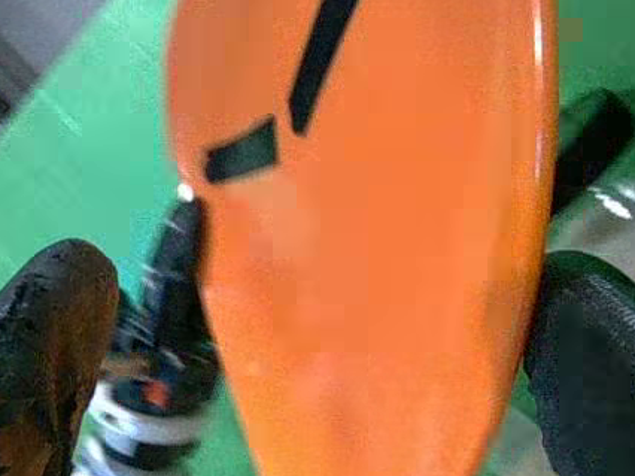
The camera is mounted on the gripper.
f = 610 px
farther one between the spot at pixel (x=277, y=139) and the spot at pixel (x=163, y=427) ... The spot at pixel (x=163, y=427)
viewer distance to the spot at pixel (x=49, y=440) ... 67 millimeters
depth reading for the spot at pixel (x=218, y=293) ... 279 millimeters
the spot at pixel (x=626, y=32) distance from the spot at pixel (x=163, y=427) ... 316 millimeters
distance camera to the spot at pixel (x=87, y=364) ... 81 millimeters
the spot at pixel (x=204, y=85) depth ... 260 millimeters
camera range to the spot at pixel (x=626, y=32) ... 327 millimeters
